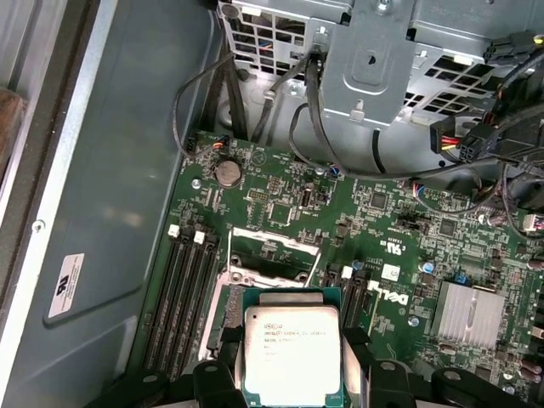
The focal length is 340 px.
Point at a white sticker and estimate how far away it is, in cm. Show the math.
Pixel: (65, 289)
Edges: (59, 313), (74, 254)
Span in pixels = sqrt((74 - 59)^2 + (313 - 254)^2) = 61 px
Actual span ≈ 3.0 cm
Distance = focal length * actual span / span in pixels = 340 * 3.0 / 61 = 16.7 cm
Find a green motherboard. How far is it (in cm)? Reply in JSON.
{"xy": [401, 251], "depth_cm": 26.7}
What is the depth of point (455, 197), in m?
0.269
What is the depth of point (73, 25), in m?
0.129
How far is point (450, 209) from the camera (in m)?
0.269
